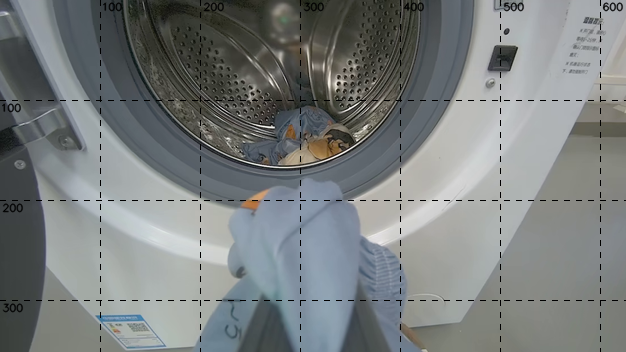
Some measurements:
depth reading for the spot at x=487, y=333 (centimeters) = 48.5
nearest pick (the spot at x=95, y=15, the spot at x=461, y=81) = spot at x=95, y=15
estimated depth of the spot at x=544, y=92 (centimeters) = 24.1
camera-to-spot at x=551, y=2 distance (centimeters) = 20.5
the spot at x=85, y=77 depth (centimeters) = 22.3
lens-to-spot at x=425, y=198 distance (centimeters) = 32.2
